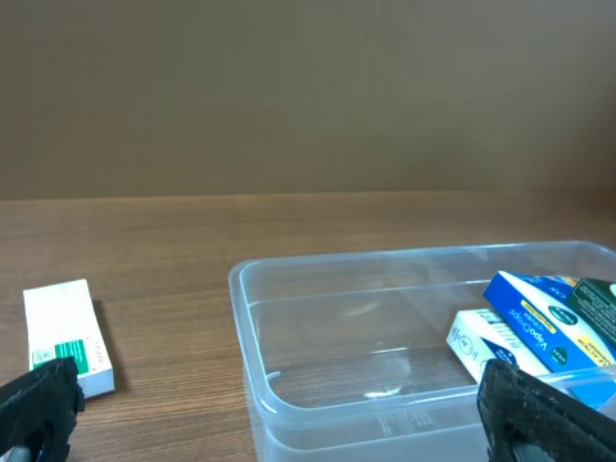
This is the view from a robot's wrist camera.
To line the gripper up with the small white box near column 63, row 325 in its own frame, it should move 0.169 m to the left and 0.133 m down.
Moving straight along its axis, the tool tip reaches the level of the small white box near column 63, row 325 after 0.184 m.
